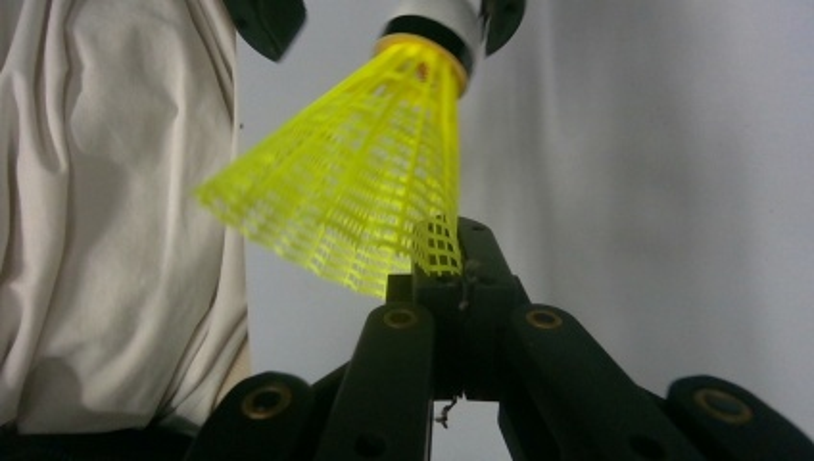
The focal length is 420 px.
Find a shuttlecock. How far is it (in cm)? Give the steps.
Pixel: (336, 194)
Endpoints: (327, 94), (456, 238)
Apparent size = sqrt((456 - 327)**2 + (238 - 94)**2) = 193 px
True size ~ 4.0 cm
Distance from the camera = focal length * true size / apparent size = 420 * 4.0 / 193 = 8.7 cm
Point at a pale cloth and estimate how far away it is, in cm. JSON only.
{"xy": [123, 300], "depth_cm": 23.1}
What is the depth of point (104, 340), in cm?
23.3
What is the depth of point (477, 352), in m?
0.080
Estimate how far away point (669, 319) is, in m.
0.177
